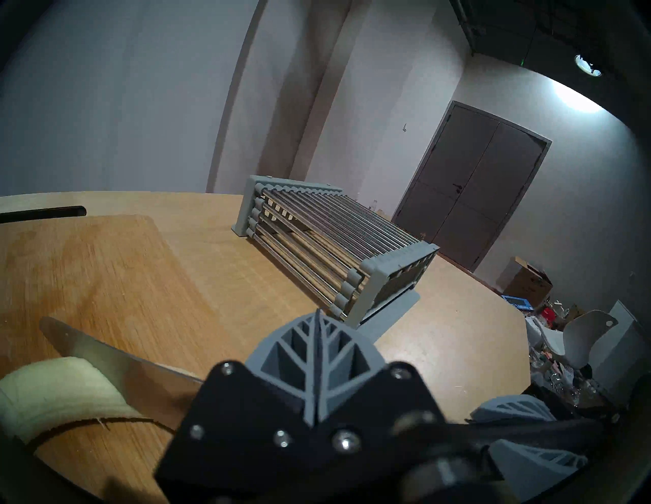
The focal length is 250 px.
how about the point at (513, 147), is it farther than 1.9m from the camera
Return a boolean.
True

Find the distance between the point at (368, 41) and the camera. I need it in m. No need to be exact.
~1.62m.

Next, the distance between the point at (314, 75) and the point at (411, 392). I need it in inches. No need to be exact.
~84in.

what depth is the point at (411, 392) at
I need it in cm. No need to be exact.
~6cm.

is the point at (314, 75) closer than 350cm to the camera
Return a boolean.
True

